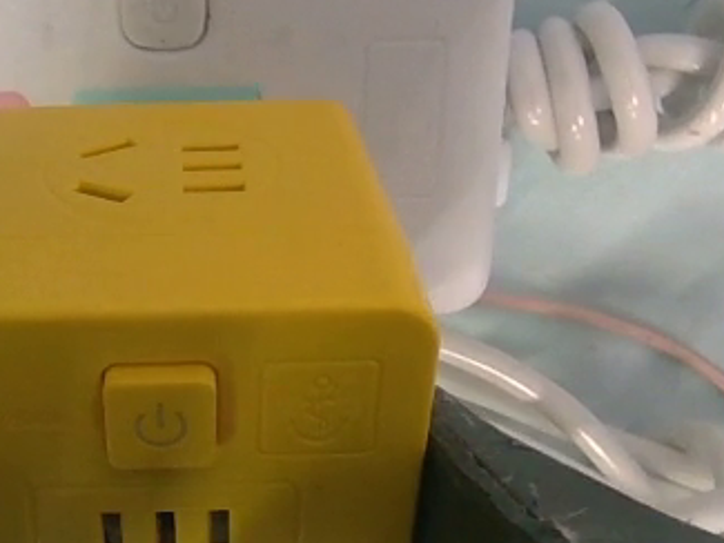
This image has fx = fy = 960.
### Compute the norm of the vector from the surface at (x=266, y=212) to the surface at (x=212, y=263).
[A] 1.4 cm [B] 2.6 cm
[A]

### Report the depth value at the surface at (x=5, y=130).
[A] 13.2 cm [B] 23.7 cm
[A]

### From where the camera is, is the surface at (x=67, y=537) the more distant one compared to the surface at (x=408, y=163)?
[A] No [B] Yes
[A]

### What is the distance between the surface at (x=513, y=165) and the surface at (x=5, y=130), measured point to point?
[A] 23.5 cm [B] 11.7 cm
[B]

### Judging from the image, how far is the surface at (x=408, y=163) from the surface at (x=529, y=161)?
[A] 2.9 cm [B] 10.8 cm [C] 6.9 cm [D] 4.5 cm
[D]

